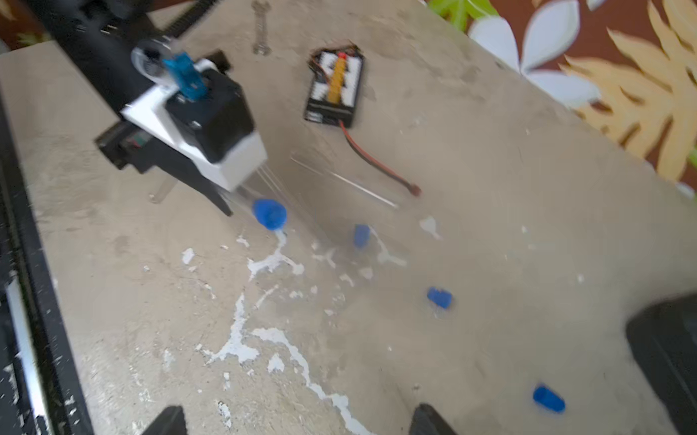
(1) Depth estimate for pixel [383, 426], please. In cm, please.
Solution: 28.9
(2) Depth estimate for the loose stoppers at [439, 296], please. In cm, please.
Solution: 35.2
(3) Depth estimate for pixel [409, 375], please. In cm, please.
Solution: 31.5
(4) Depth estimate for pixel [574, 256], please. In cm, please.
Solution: 42.1
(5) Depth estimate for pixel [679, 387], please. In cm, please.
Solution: 32.5
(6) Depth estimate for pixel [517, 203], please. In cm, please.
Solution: 45.0
